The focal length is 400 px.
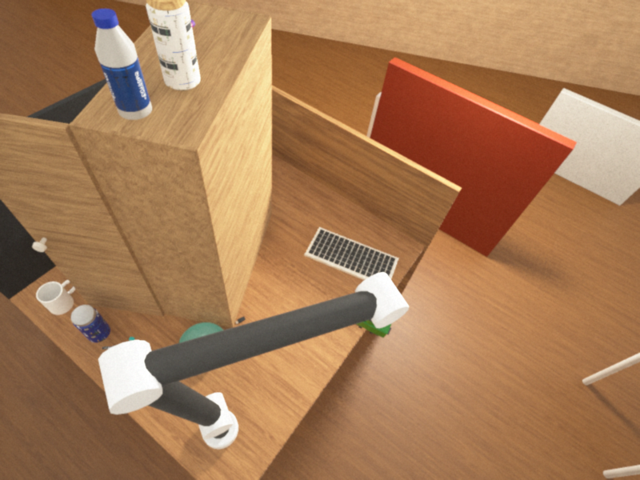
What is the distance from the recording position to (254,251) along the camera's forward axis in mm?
1276

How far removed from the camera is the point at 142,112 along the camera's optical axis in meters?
0.654

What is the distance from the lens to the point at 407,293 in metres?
2.055

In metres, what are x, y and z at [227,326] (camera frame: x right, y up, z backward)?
(-0.276, -0.259, -1.193)

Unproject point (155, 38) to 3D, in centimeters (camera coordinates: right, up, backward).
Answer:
(-26.3, 32.2, -64.0)

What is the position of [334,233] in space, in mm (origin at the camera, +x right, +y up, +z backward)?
(53, 24, -1427)

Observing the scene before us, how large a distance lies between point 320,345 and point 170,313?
45.6cm

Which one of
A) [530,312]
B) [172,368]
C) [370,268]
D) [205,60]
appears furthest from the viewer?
[530,312]

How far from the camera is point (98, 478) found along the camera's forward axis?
1.474 metres

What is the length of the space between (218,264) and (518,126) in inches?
55.31

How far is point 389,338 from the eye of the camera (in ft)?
6.243

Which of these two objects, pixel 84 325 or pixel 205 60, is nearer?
pixel 205 60

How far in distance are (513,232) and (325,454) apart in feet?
5.356

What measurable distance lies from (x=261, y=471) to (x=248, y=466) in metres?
0.034

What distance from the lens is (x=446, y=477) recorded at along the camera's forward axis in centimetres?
158.6

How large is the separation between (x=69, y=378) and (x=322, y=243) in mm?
1224

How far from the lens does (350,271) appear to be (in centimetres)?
133.8

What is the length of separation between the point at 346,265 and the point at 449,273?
1012 mm

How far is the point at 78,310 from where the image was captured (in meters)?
1.054

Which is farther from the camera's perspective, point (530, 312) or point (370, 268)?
point (530, 312)

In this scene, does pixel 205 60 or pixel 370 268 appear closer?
pixel 205 60

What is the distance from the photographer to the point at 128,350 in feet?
1.786

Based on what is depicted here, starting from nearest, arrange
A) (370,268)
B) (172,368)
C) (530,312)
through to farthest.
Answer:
(172,368) < (370,268) < (530,312)
